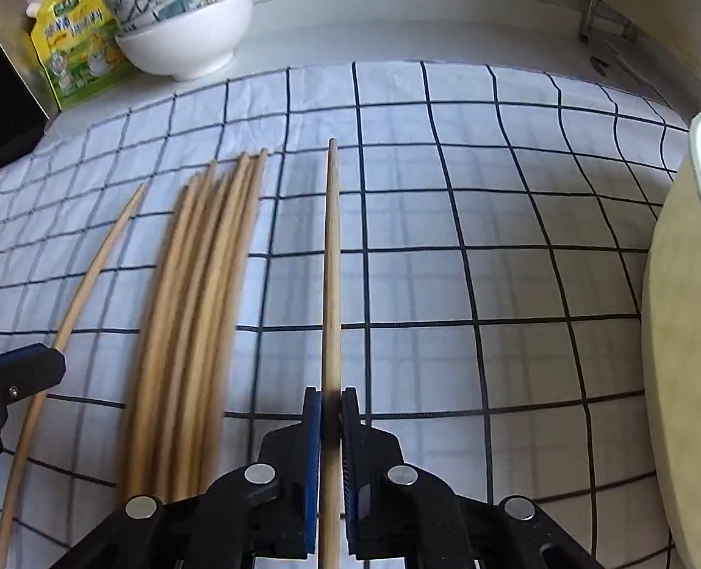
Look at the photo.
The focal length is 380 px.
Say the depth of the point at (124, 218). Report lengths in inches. ~8.2 in
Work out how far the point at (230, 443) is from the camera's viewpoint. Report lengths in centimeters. ~13.7 cm
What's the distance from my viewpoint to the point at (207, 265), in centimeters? ~17.6 cm
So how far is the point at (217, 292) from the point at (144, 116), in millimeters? ~196 mm
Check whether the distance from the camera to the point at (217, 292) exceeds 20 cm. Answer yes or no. No
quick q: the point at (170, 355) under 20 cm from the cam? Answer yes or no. Yes
